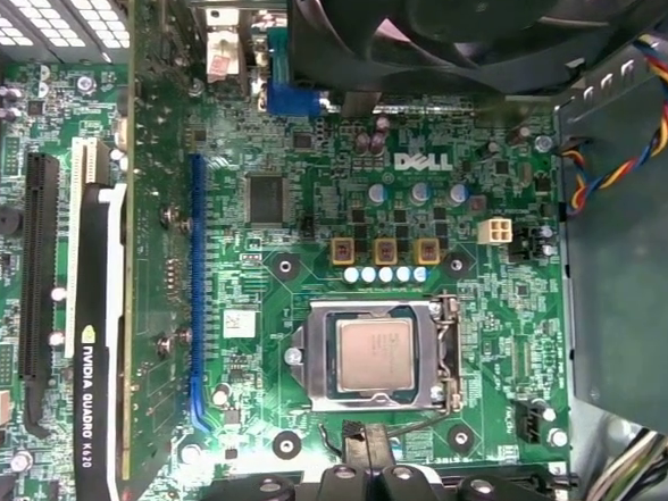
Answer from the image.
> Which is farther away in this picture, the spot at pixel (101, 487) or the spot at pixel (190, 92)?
spot at pixel (190, 92)
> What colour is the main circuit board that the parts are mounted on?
Green
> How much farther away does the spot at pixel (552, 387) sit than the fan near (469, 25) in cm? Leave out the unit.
8.6
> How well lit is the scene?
It is brightly lit, so most of the parts are easy to see.
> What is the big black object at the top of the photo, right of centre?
A cooling fan
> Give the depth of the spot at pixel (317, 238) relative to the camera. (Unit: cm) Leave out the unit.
19.5
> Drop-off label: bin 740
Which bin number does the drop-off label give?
Bin 740
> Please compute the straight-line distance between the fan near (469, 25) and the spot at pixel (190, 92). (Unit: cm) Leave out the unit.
12.5
